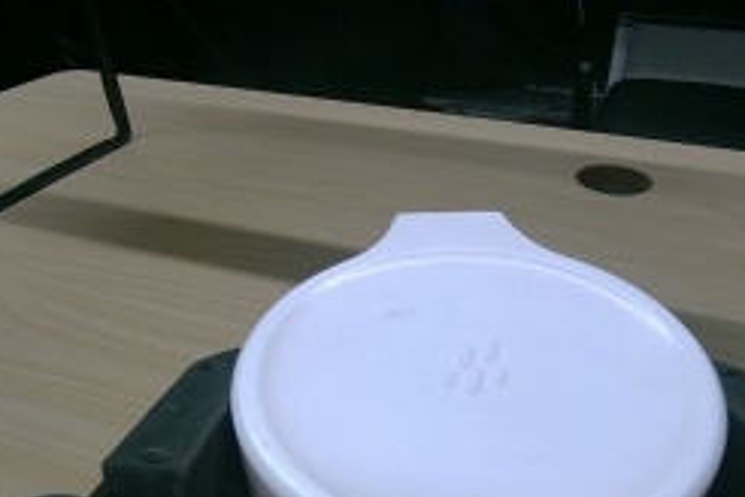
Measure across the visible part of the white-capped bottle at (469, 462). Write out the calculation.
Physical size ≈ 5.1 cm
Endpoints: (246, 462), (719, 462)
Size in pixels = 719 - 246 = 473 px
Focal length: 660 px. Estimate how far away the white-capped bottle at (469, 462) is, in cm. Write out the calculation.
Depth = focal length × physical size / size in pixels = 660 × 5.1 / 473 = 7.1 cm
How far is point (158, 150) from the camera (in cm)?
47.9
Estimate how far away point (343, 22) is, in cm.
178.2
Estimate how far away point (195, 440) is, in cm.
7.2
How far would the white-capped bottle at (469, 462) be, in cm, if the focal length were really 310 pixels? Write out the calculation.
Depth = focal length × physical size / size in pixels = 310 × 5.1 / 473 = 3.3 cm
